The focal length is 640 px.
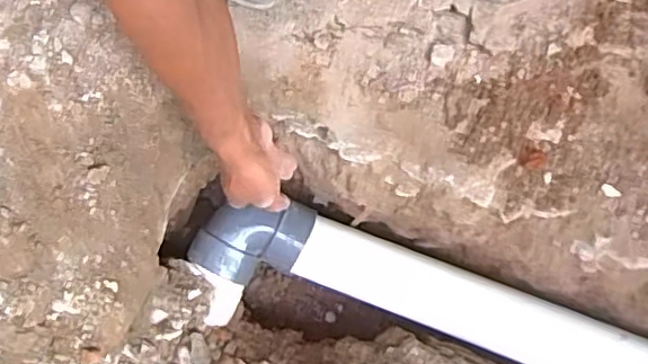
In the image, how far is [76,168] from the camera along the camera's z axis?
24.12 inches

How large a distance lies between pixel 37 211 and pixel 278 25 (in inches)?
11.82

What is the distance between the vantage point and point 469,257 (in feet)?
2.844

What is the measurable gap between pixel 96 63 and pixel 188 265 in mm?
270

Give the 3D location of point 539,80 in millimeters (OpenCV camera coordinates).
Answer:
(206, -103, 683)

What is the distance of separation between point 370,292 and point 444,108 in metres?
0.368

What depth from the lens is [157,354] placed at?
2.325 feet

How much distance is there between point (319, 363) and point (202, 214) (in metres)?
0.250

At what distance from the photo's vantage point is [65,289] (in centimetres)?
64.2

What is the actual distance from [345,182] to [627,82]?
11.53 inches

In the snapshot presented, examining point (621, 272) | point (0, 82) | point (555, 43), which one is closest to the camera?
point (0, 82)

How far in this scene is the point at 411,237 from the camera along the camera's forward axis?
2.691 ft

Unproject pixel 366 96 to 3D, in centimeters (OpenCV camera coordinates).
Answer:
(4.1, -9.1, 68.7)

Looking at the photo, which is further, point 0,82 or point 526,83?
point 526,83

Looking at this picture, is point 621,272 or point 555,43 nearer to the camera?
point 555,43

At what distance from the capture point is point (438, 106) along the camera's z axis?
690 mm

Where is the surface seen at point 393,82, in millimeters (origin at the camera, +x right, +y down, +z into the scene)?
(68, -104, 685)

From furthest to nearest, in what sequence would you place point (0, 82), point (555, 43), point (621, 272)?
point (621, 272)
point (555, 43)
point (0, 82)

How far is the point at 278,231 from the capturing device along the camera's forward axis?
0.756 metres

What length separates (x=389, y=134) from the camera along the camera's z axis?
70.9 cm

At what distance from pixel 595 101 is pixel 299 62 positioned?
0.955 feet

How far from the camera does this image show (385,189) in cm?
76.0

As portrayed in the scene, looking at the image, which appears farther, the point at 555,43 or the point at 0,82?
the point at 555,43
